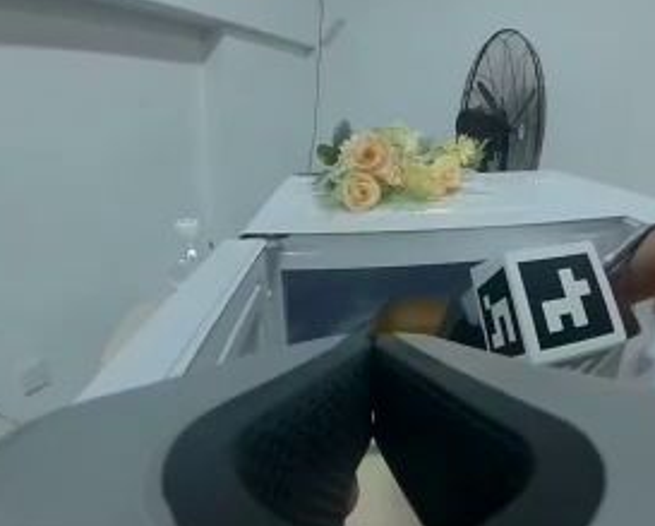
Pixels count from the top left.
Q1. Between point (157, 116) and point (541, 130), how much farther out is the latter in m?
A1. 0.24 metres

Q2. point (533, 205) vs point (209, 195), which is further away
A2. point (209, 195)

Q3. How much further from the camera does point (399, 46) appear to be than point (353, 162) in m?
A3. 1.26 metres

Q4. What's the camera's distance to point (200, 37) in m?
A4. 1.22 metres

